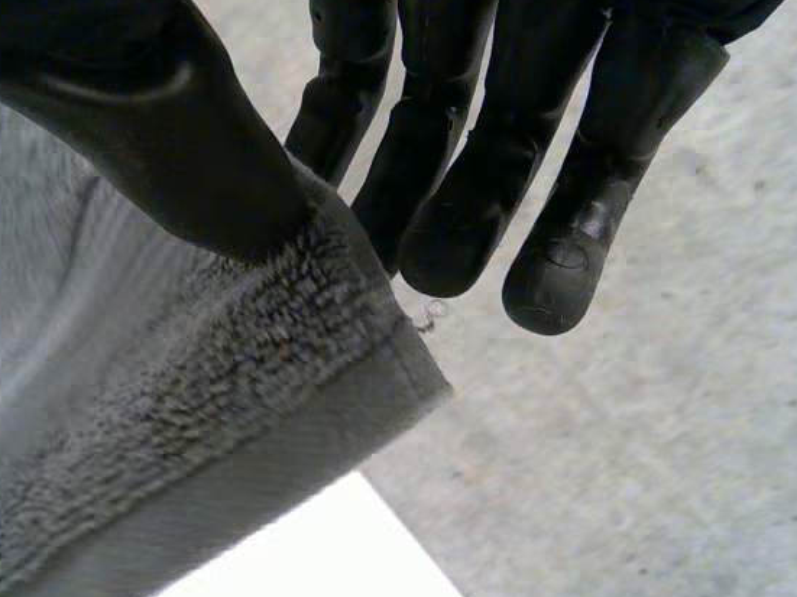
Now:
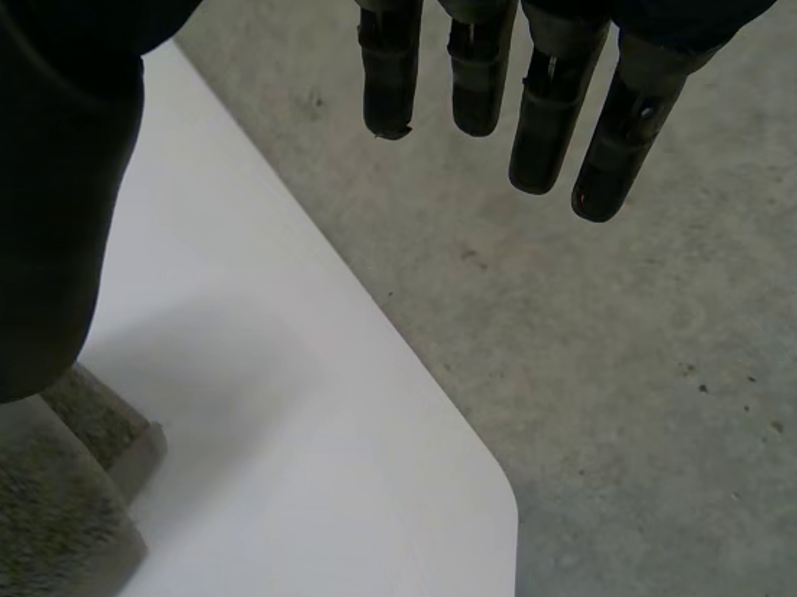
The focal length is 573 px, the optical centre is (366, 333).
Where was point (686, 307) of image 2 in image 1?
[618, 509]
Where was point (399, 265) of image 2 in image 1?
[408, 483]
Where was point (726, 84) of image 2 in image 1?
[614, 360]
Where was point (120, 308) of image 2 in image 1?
[238, 547]
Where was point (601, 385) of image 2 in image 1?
[567, 571]
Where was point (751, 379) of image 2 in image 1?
[677, 563]
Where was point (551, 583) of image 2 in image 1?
out of view
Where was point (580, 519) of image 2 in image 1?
out of view
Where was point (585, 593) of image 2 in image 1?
out of view
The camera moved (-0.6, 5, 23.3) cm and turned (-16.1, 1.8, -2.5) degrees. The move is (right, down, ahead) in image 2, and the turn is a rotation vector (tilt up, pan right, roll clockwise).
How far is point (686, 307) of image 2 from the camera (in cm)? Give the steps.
Same point in image 1: (618, 509)
Lens distortion: small
Without the rotation = (618, 509) rotated by (16.1, -1.8, 2.5) degrees = (582, 351)
Shift in x = 582 - 686 = -104 px
Pixels from centre = 582 - 366 = 216 px
Depth = (focal length × move right - pixels from centre × move ahead) / shift = (573 × (-0.6) - 216 × 23.3) / (-104) = (-343.8 - 5032.8) / (-104) = -5376.6 / (-104) = 51.7 cm
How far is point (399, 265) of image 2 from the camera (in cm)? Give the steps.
Same point in image 1: (408, 483)
Lens distortion: small
Without the rotation = (408, 483) rotated by (16.1, -1.8, 2.5) degrees = (386, 320)
Shift in y = 320 - 265 = 55 px
Pixels from centre = 320 - 333 = -13 px
Depth = (focal length × move down - pixels from centre × move ahead) / shift = (573 × 5 - (-13) × 23.3) / 55 = (2865 - (-302.9)) / 55 = 3167.9 / 55 = 57.6 cm
